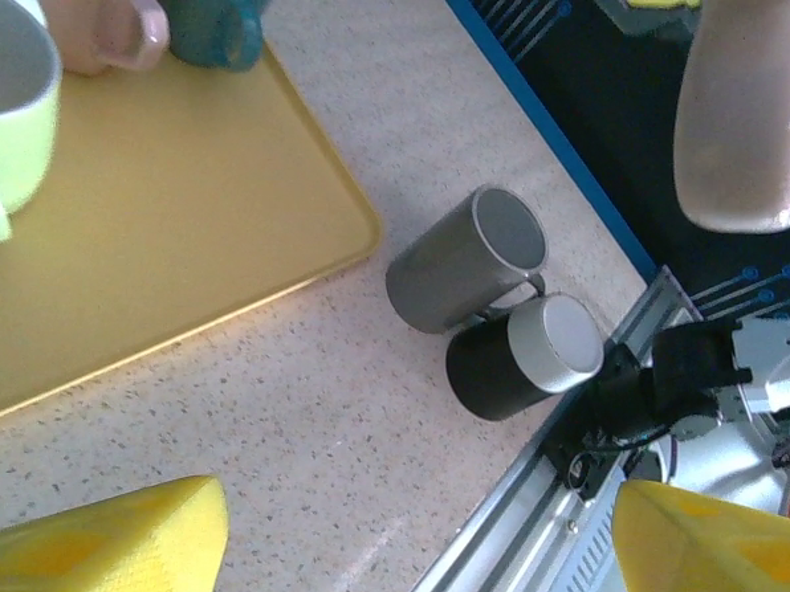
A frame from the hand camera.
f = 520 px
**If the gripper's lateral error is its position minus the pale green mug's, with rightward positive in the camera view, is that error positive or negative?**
positive

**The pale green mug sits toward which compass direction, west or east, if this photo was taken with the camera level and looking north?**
west

